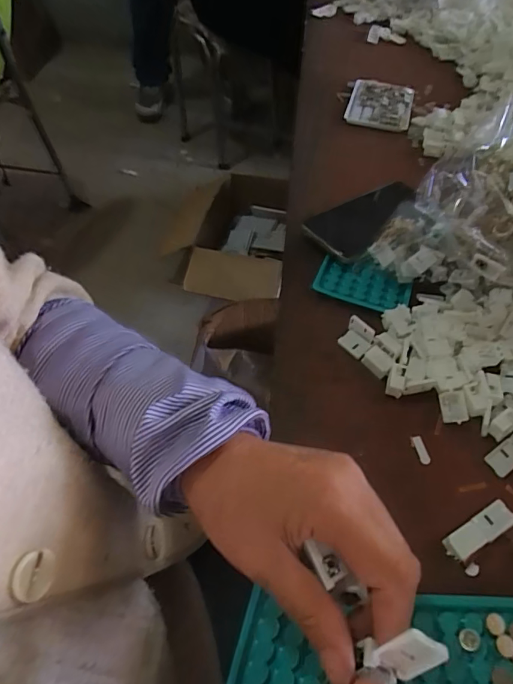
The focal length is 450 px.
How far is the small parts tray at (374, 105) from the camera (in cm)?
69.6
